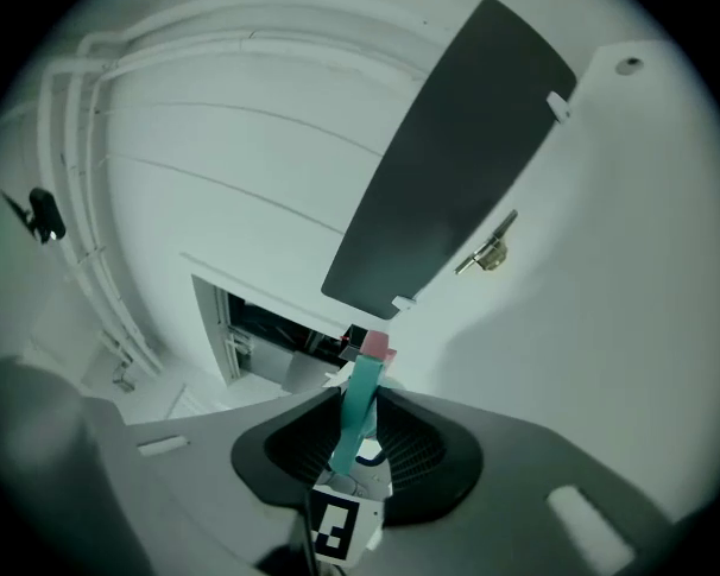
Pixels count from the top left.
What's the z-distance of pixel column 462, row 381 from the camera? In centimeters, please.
24.0 centimeters.
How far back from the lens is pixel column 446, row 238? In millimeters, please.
357 millimeters.
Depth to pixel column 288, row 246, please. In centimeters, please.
68.3 centimeters.
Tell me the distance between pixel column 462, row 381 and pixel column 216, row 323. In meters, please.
1.620 meters.
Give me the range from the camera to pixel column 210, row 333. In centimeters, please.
115.2 centimeters.
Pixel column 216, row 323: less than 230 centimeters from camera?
Yes.
